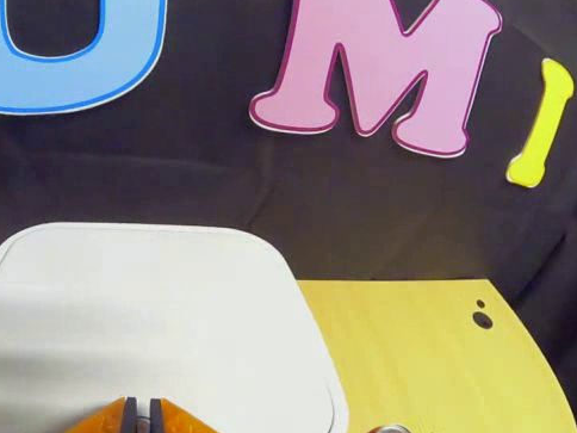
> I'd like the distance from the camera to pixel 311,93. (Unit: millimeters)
467 millimeters
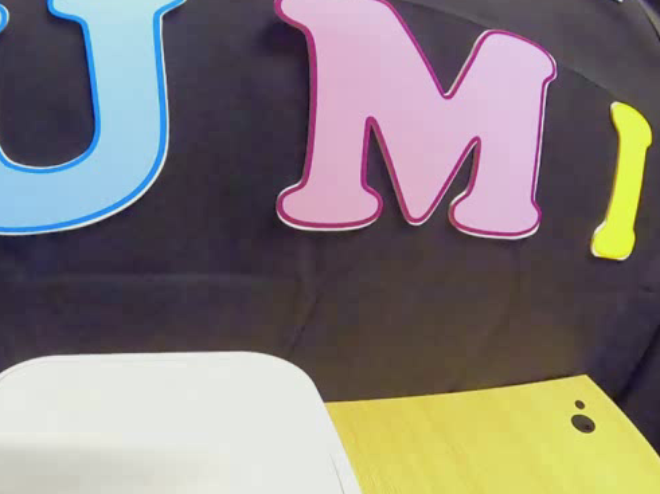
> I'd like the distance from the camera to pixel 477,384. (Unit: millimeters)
712 millimeters
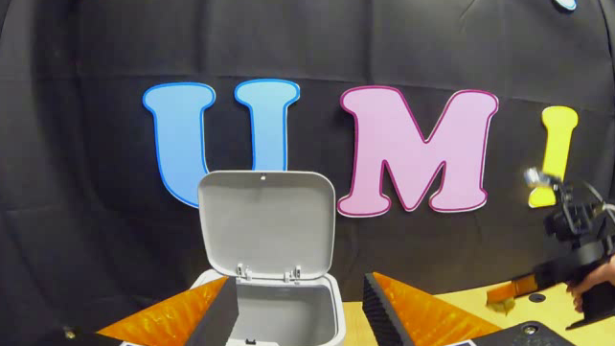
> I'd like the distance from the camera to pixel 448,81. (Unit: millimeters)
590 millimeters
